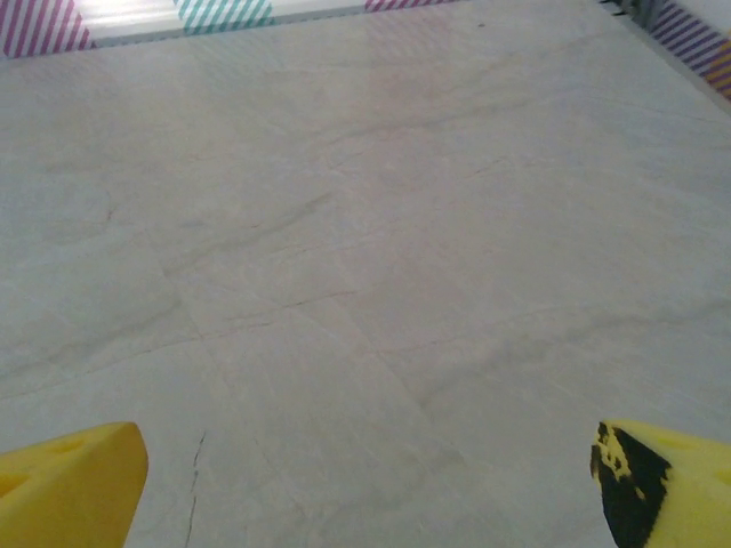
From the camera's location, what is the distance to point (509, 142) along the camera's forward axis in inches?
10.39

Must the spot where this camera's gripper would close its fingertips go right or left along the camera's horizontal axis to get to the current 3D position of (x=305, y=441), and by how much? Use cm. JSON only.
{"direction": "left", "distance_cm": 2.1}

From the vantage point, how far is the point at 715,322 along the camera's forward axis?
6.99 inches

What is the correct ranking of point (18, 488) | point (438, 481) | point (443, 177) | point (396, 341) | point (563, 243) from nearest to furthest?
point (18, 488) → point (438, 481) → point (396, 341) → point (563, 243) → point (443, 177)

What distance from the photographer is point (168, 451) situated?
162 millimetres

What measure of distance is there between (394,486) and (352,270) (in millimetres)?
97

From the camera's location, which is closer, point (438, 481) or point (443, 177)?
point (438, 481)

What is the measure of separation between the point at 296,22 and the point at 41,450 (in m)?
0.445

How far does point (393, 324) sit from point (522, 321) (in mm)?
53

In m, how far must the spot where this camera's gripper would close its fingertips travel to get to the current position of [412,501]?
0.067

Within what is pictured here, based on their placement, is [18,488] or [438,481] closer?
[18,488]

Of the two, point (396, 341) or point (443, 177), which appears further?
point (443, 177)

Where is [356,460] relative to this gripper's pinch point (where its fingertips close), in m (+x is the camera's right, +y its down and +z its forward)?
(-0.003, 0.029, 0.062)

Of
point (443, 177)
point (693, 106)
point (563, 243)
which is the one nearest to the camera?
point (563, 243)

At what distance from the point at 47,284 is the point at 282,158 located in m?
0.142

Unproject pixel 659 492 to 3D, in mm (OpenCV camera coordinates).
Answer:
(49, 36, 73)

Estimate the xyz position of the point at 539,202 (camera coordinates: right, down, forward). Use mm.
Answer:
(92, -37, 229)

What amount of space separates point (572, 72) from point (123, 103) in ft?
1.072

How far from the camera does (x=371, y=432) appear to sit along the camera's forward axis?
0.161m

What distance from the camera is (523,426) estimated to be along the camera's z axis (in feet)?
0.518

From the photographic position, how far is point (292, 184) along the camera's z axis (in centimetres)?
25.5

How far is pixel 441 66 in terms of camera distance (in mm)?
329

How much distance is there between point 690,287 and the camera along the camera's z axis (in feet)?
0.621

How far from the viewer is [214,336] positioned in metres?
0.193

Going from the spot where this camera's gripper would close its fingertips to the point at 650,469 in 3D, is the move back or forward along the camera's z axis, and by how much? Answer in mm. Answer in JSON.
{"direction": "back", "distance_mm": 18}

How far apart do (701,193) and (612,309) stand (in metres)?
0.096

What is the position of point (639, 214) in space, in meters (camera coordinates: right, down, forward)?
(0.137, -0.030, 0.219)
